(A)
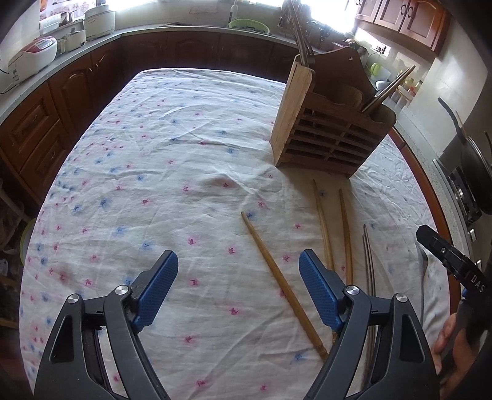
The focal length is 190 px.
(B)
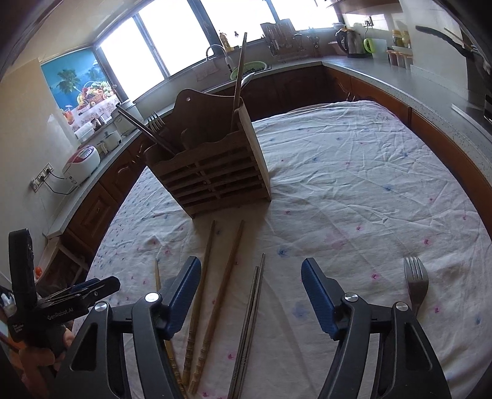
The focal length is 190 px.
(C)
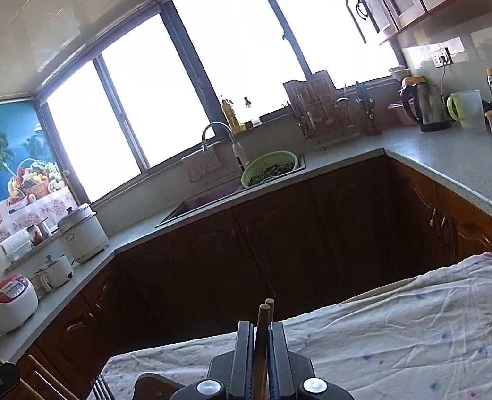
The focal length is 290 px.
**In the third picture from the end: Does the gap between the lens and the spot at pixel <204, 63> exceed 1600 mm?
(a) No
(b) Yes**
a

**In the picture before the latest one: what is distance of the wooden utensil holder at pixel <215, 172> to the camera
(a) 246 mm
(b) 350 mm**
a

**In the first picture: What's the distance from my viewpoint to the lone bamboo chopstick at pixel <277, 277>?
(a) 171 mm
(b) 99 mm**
a

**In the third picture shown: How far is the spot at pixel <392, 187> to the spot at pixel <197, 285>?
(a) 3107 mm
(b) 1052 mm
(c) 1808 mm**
b

